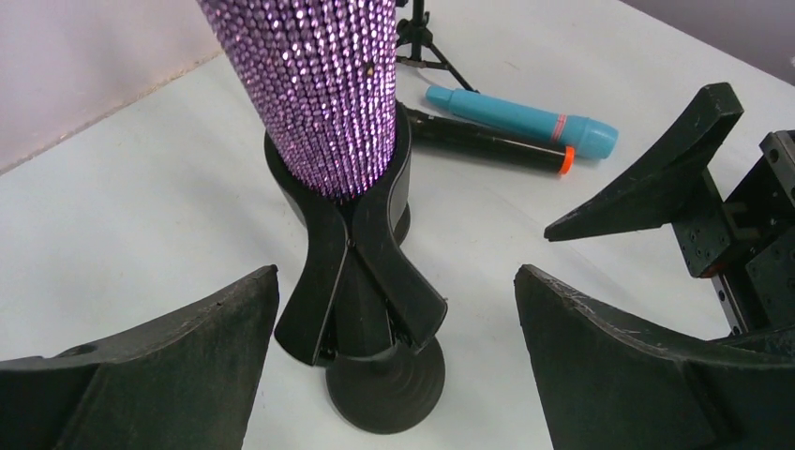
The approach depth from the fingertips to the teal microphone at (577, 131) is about 11.8 inches.
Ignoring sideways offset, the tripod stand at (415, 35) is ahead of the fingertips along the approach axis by 17.0 inches.
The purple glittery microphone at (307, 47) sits 3.5 inches from the gripper's fingertips.
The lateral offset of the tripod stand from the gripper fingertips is 0.9 inches right.
